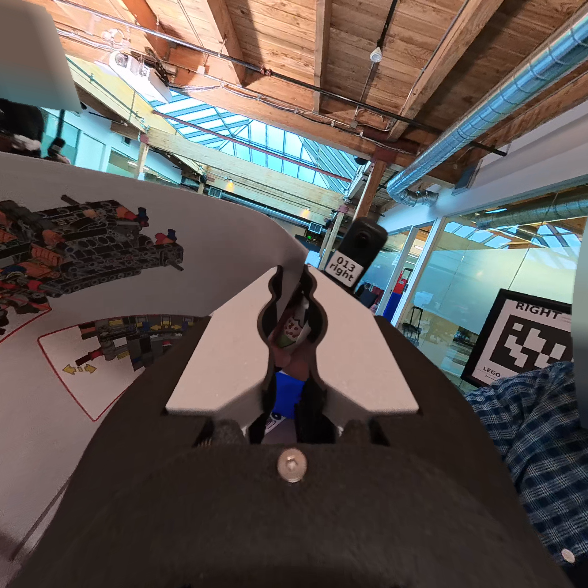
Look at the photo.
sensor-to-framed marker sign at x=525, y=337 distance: 0.69 metres
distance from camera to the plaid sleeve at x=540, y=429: 0.30 metres
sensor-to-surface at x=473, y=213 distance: 3.34 metres
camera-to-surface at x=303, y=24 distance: 2.75 metres
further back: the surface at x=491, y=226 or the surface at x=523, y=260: the surface at x=491, y=226
